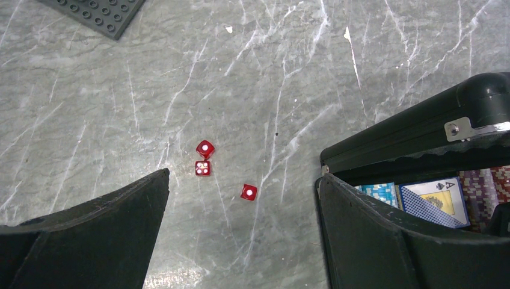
the red die @ <248, 194> along-axis distance ahead of gripper: 3 in.
